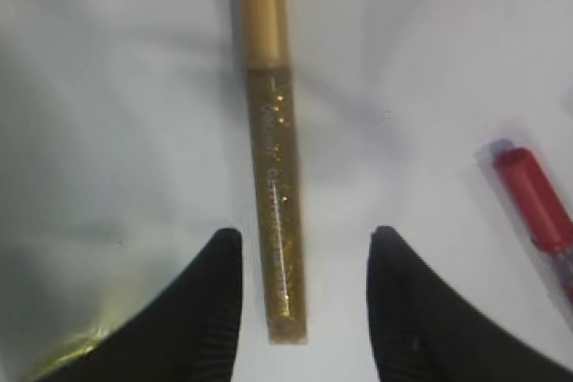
**From the camera's view, a person staring at the red glitter glue tube at (552, 228) hears 'look at the gold glitter glue tube at (270, 99)'. Which way do they turn, right or left?**
left

**Does moving the red glitter glue tube at (552, 228) leftward, as the camera sees it, eat into the gap between it and the gold glitter glue tube at (270, 99)?**
yes

**If you swept your eyes down from the top edge of the picture, which of the red glitter glue tube at (552, 228) or the gold glitter glue tube at (270, 99) would you come to first?**
the gold glitter glue tube

